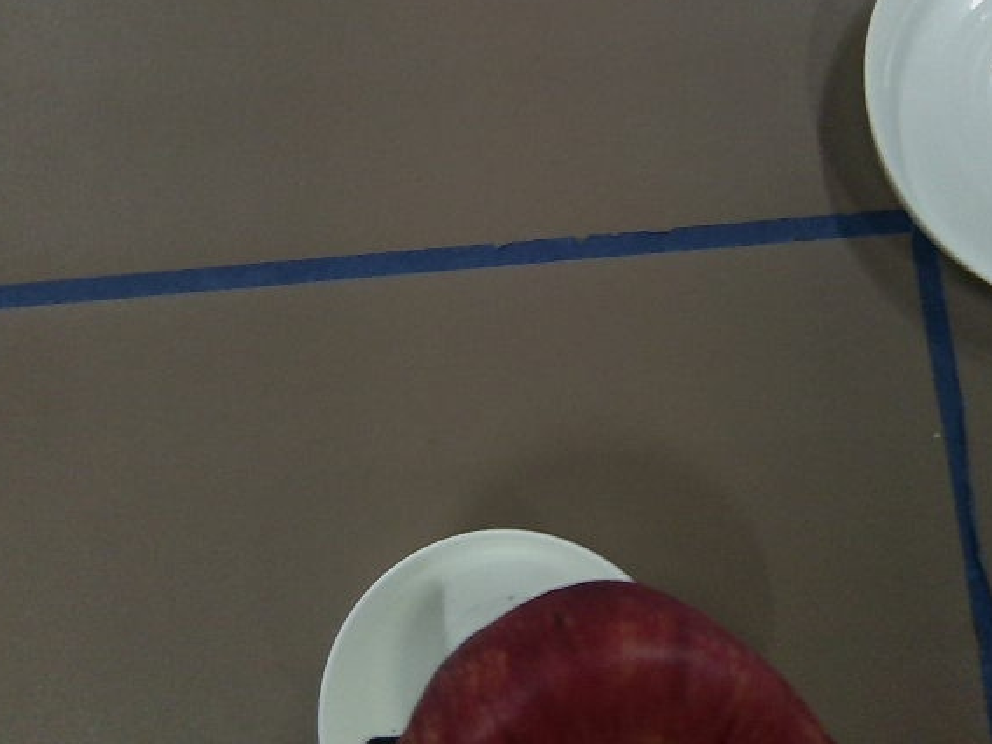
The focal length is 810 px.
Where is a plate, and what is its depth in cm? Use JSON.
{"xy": [472, 577], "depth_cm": 29.7}
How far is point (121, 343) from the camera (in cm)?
32.4
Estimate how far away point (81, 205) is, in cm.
33.2
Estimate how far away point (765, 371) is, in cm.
31.5
